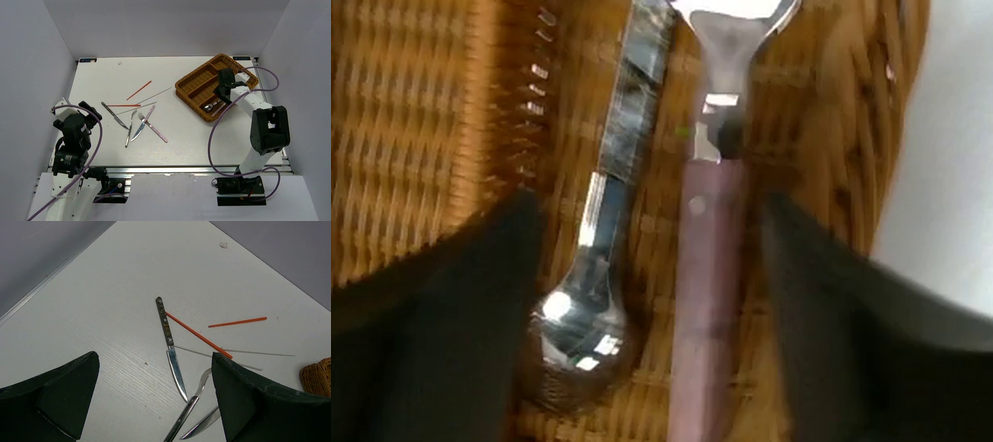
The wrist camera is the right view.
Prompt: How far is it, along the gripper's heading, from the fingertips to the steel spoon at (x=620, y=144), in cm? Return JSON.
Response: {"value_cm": 4.5}

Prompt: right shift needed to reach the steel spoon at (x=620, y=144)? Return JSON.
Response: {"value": false}

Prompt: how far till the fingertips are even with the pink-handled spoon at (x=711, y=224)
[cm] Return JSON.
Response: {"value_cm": 2.0}

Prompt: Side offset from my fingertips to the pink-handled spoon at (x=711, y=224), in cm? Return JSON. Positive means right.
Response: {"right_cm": 1.7}

